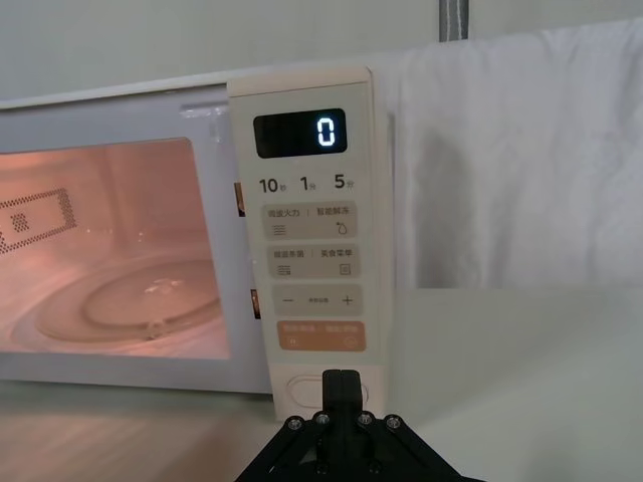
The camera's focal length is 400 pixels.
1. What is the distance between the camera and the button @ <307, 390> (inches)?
Looks like 10.9 in.
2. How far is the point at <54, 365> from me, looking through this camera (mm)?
349 mm.
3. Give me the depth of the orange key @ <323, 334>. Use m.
I'd estimate 0.260 m.
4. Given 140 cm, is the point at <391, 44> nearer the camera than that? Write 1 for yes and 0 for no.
1
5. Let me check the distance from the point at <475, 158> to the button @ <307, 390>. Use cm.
39.4 cm
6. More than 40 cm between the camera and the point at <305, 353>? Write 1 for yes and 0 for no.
0
